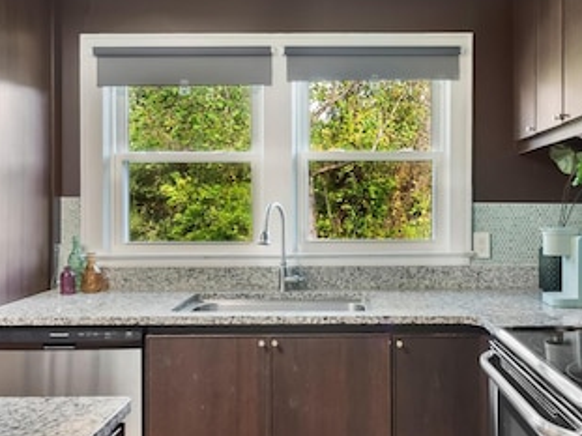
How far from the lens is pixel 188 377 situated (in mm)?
2557

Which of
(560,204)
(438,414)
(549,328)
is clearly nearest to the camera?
(549,328)

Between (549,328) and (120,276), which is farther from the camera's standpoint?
(120,276)

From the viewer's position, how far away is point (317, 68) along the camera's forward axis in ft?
10.1

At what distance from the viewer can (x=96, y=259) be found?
3.22 m

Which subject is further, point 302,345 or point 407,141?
point 407,141

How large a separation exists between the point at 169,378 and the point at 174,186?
41.1 inches

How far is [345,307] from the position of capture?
110 inches

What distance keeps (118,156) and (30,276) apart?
66 cm

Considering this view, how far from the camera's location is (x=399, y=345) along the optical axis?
97.7 inches

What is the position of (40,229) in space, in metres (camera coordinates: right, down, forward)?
(-1.10, 0.05, 3.13)

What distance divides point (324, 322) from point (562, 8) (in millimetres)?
1421

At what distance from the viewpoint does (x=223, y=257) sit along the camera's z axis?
10.4 ft

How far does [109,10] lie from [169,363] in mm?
1673

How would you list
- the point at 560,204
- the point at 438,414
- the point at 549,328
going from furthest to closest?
the point at 560,204 → the point at 438,414 → the point at 549,328

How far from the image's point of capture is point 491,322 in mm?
2252

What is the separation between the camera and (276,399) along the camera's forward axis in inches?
99.7

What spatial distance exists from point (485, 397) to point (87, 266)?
1819mm

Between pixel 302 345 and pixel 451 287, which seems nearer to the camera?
pixel 302 345

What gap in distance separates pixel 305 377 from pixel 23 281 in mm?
1309

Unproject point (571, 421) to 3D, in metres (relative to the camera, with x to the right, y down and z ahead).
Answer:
(0.58, 0.42, 1.36)

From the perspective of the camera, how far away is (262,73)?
3.13 metres

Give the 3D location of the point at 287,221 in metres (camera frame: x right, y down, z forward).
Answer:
(-0.01, 0.02, 3.17)
